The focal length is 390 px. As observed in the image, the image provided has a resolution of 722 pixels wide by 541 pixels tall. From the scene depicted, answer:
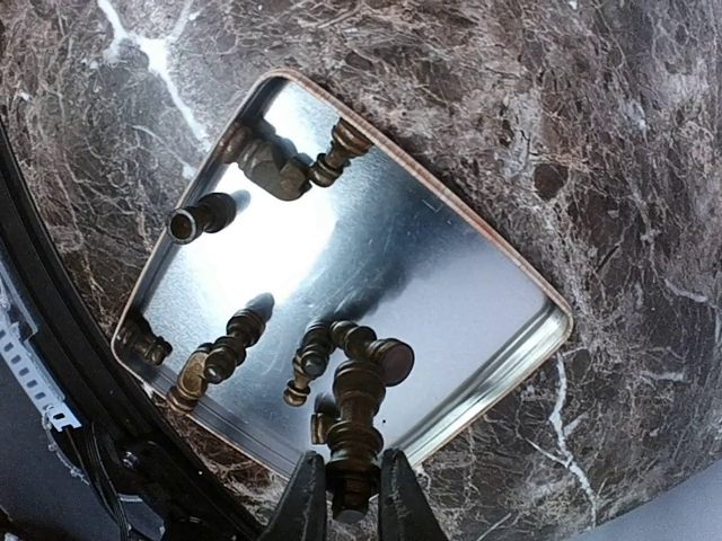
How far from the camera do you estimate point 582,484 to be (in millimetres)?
206

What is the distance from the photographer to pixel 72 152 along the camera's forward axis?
0.155 metres

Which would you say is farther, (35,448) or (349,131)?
(35,448)

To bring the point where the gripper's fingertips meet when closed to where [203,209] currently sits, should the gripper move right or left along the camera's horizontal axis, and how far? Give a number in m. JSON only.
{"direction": "left", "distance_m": 0.056}

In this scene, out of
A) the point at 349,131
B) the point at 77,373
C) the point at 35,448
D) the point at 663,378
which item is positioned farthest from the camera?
the point at 35,448

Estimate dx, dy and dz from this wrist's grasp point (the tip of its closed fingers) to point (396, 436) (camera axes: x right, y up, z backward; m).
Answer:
(0.025, -0.038, -0.102)

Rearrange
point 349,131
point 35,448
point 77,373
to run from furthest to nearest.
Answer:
point 35,448
point 77,373
point 349,131

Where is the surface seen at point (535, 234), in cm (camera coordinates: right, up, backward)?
(7.9, 1.6, -15.3)

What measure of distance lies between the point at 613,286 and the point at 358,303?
0.408 ft

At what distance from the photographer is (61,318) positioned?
0.191m

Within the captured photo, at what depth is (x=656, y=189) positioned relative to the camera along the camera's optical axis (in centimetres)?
13.9

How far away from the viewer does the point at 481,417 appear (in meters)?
0.188

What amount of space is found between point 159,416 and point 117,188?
140 mm

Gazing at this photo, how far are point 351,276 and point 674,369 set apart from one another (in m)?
0.202

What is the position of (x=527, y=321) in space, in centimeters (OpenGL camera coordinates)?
(8.2, -2.3, -16.6)

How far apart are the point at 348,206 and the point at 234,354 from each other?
0.076 m

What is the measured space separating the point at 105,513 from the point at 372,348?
342 mm

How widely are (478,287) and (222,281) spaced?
115mm

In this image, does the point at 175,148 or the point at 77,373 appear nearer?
the point at 175,148

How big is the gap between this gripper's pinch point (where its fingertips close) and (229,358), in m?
0.074

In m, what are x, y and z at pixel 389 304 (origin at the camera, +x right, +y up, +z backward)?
(0.017, -0.015, -0.169)

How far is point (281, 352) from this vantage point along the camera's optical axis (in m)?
0.182

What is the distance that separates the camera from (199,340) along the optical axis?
0.184m

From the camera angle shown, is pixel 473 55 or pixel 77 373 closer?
pixel 473 55

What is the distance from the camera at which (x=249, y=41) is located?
0.134 metres

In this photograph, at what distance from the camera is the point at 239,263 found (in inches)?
6.60

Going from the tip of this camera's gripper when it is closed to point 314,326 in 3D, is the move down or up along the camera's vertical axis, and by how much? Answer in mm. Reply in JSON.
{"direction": "up", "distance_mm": 27}
